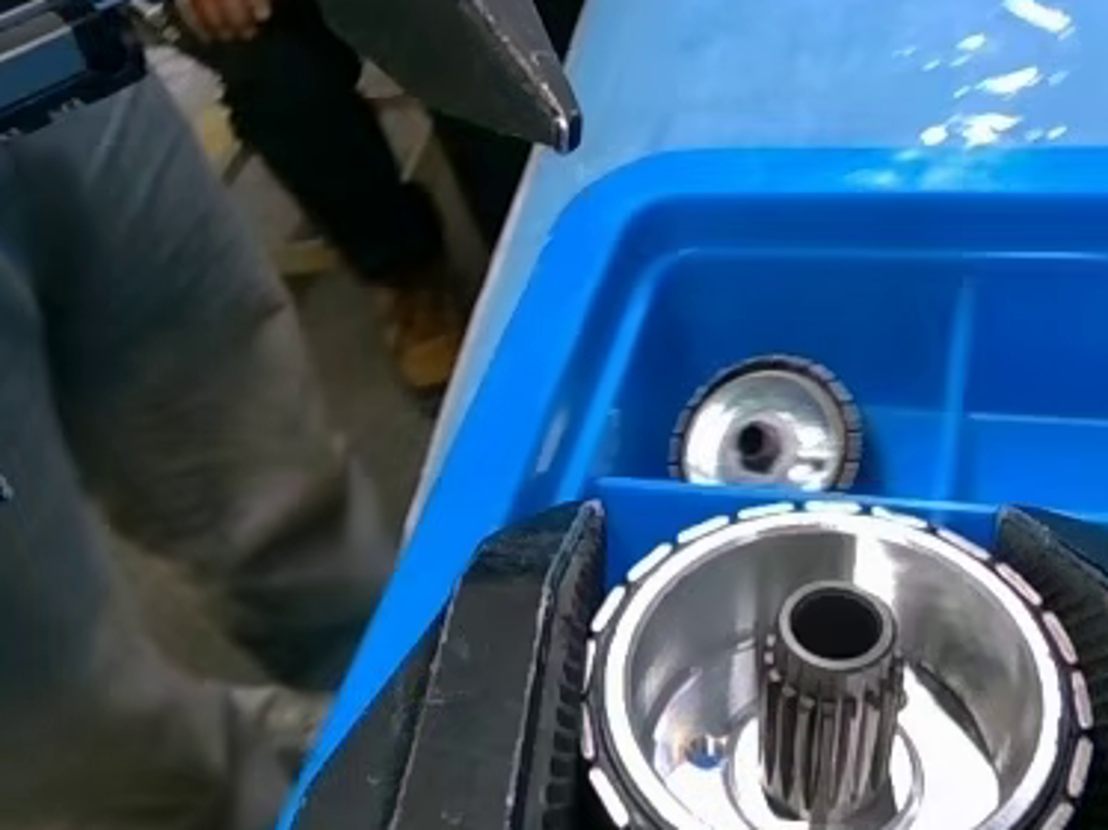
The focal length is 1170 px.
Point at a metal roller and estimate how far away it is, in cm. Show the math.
Position in the image: (839, 754)
Endpoints: (591, 781), (1085, 781)
Size in the image = 1085 - 591 = 494 px
True size ≈ 3.1 cm
Distance from the camera = focal length · true size / size in the image = 1170 · 3.1 / 494 = 7.3 cm
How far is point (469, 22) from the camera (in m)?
0.145
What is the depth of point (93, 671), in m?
0.570
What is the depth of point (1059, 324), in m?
0.187
